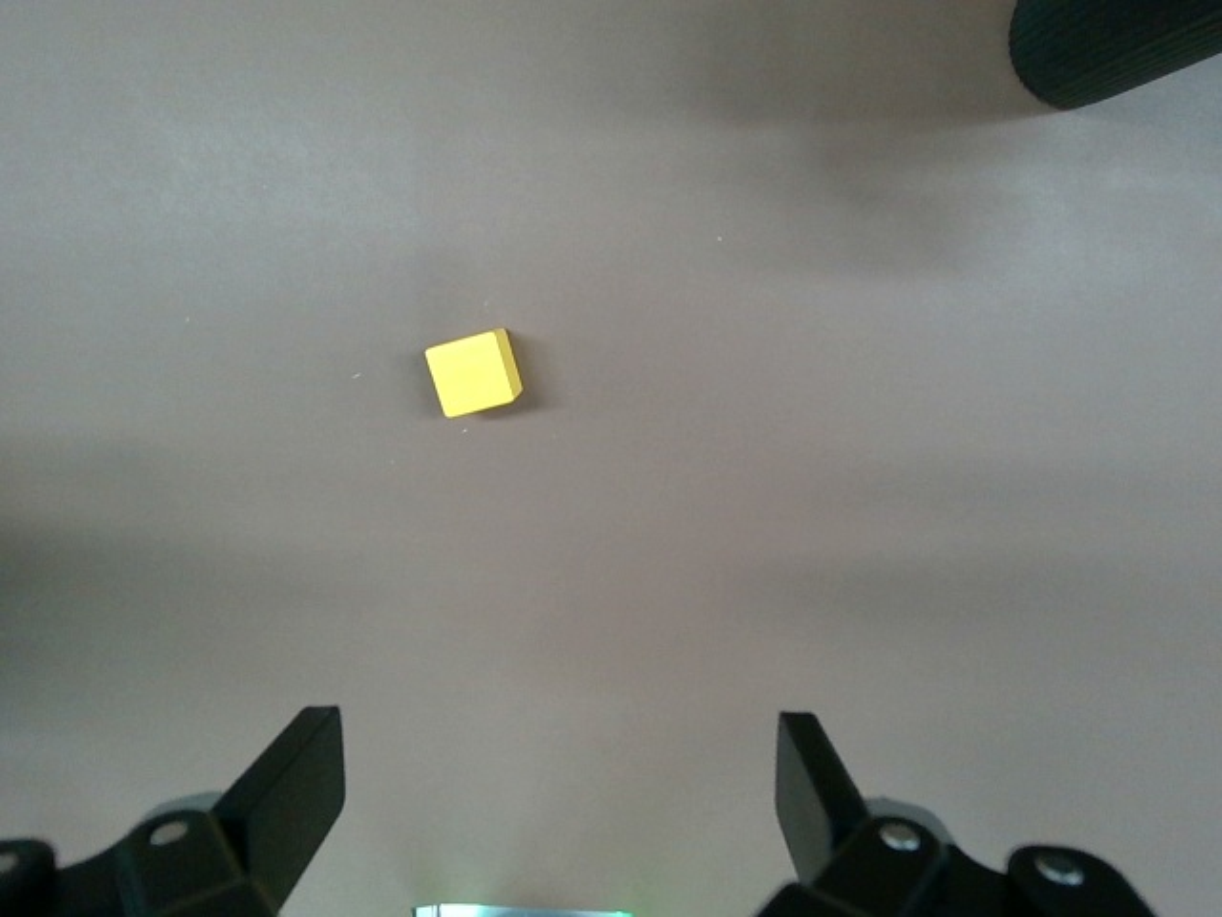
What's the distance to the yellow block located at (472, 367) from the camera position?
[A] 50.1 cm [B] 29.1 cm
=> A
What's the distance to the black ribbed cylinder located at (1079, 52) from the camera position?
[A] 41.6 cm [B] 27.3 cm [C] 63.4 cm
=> A
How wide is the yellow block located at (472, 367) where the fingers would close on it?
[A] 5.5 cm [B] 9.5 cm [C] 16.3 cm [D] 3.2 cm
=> A
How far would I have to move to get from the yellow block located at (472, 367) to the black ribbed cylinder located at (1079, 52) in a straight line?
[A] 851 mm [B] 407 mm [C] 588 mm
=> B
